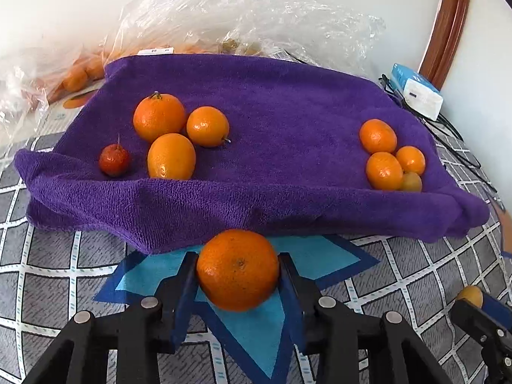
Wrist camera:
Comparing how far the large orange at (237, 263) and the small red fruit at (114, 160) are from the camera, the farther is the small red fruit.
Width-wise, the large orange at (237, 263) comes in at 1.5 inches.
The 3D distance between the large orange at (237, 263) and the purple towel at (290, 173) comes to 3.6 inches.
